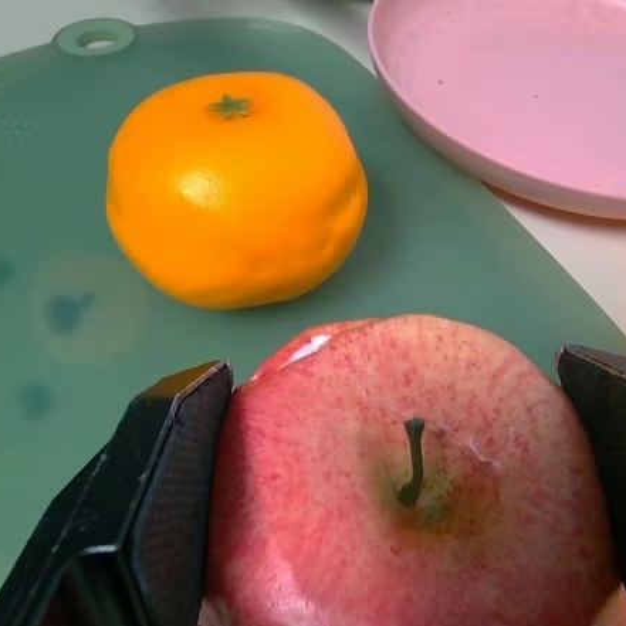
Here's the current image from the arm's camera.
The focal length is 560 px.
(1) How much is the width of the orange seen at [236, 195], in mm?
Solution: 74 millimeters
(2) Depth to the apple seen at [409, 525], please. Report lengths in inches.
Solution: 3 inches
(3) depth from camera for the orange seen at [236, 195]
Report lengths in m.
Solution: 0.14 meters
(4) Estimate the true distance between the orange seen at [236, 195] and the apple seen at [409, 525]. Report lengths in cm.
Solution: 10 centimeters
